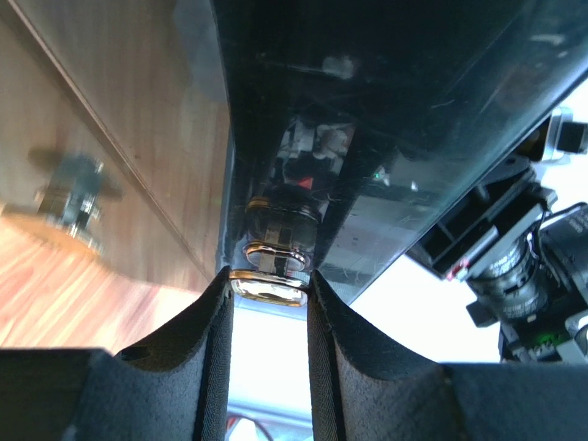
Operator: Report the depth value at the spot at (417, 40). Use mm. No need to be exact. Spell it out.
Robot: sixty-one millimetres
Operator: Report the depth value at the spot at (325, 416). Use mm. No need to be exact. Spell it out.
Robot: eighty-nine millimetres
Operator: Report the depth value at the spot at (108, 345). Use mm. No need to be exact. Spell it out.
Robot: two hundred ninety-two millimetres
